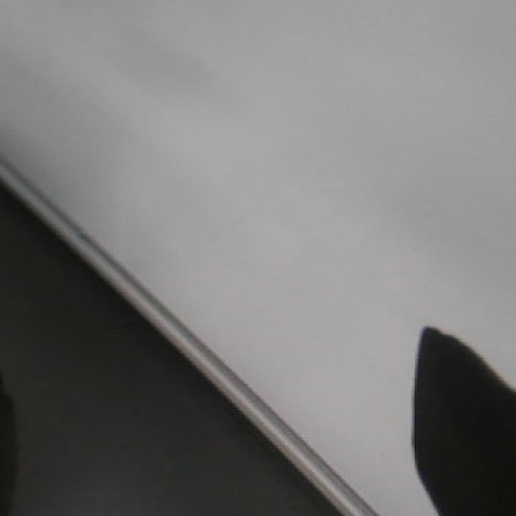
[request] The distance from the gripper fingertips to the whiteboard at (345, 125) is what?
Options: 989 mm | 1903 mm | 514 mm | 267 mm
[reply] 267 mm
